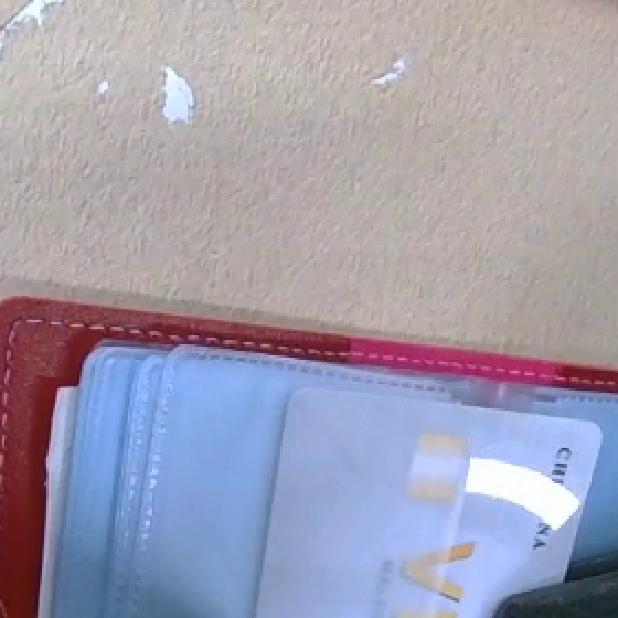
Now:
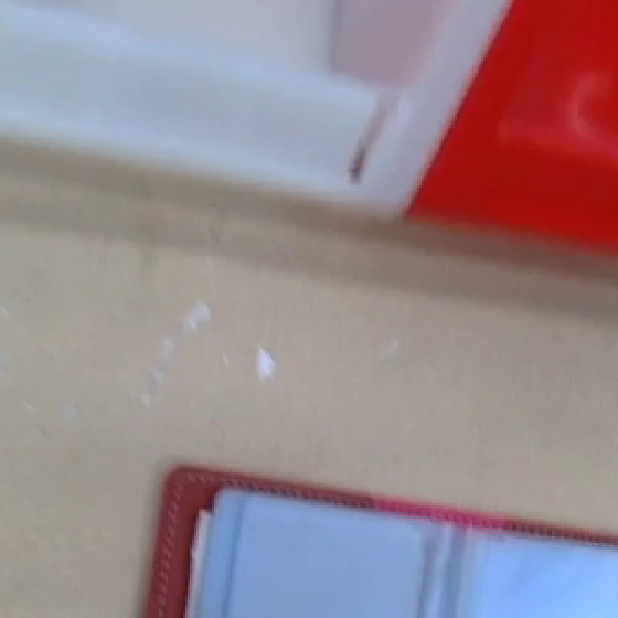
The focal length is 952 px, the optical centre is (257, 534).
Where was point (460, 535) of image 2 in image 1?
[486, 397]
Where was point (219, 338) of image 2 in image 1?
[89, 44]
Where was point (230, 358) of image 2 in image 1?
[112, 84]
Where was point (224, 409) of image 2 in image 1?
[103, 183]
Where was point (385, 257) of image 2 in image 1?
out of view
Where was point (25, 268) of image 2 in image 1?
out of view
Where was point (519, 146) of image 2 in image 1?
out of view
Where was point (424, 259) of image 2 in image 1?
out of view
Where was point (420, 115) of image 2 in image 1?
out of view
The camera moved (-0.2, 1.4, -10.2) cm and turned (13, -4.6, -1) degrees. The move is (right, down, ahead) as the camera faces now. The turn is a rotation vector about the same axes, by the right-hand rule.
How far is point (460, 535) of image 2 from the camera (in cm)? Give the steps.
Same point in image 1: (486, 397)
Lens distortion: small
Corrected for the turn = (486, 397) rotated by (-13, 4.6, 1) degrees = (568, 618)
Shift in x = 568 - 460 = 108 px
Pixels from centre = 568 - 257 = 311 px
Depth = (focal length × move right - pixels from centre × move ahead) / shift = (952 × (-0.2) - 311 × (-10.2)) / 108 = (-190.4 - (-3172.2)) / 108 = 2981.8 / 108 = 27.6 cm
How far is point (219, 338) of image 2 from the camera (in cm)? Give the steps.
Same point in image 1: (89, 44)
Lens distortion: small
Corrected for the turn = (89, 44) rotated by (-13, 4.6, 1) degrees = (184, 294)
Shift in y = 294 - 338 = -44 px
Pixels from centre = 294 - 534 = -240 px
Depth = (focal length × move down - pixels from centre × move ahead) / shift = (952 × 1.4 - (-240) × (-10.2)) / (-44) = (1332.8 - 2448) / (-44) = -1115.2 / (-44) = 25.3 cm
